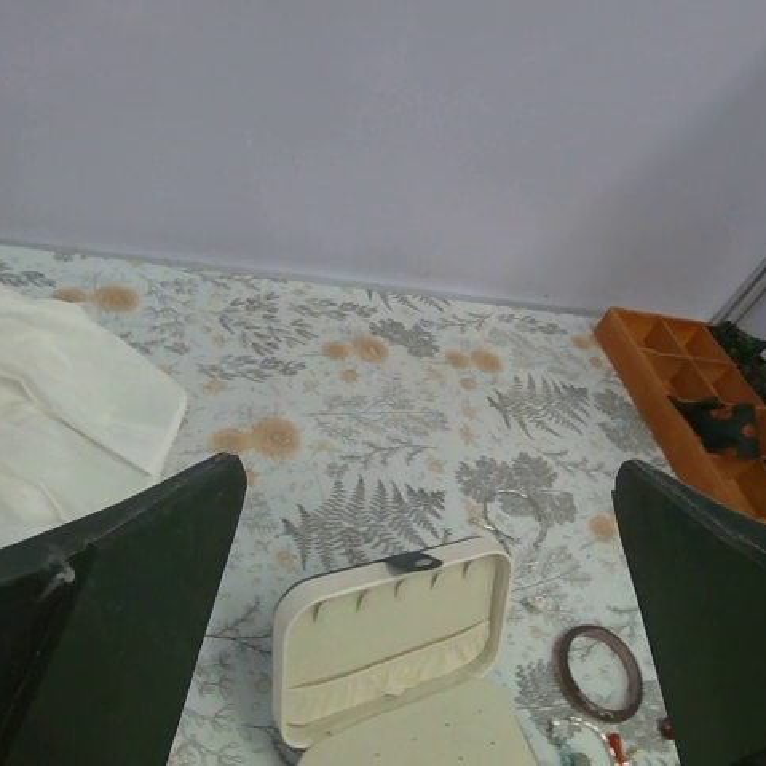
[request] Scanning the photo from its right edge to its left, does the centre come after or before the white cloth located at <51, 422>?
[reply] Before
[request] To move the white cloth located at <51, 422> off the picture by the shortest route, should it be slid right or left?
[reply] Left
